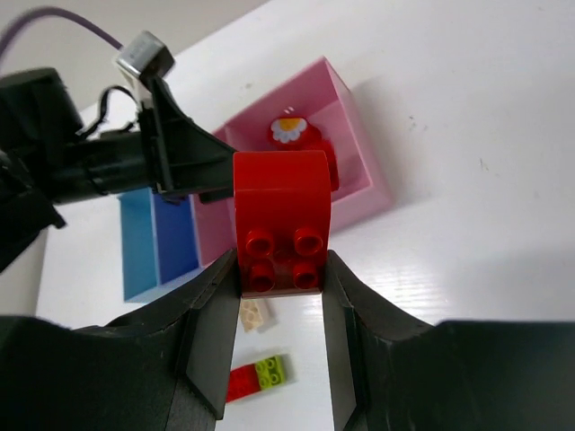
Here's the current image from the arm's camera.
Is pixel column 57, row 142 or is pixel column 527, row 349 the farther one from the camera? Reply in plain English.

Pixel column 57, row 142 is farther.

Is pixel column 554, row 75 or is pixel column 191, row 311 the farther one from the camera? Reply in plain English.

Pixel column 554, row 75 is farther.

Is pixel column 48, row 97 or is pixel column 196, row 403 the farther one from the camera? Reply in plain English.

Pixel column 48, row 97 is farther.

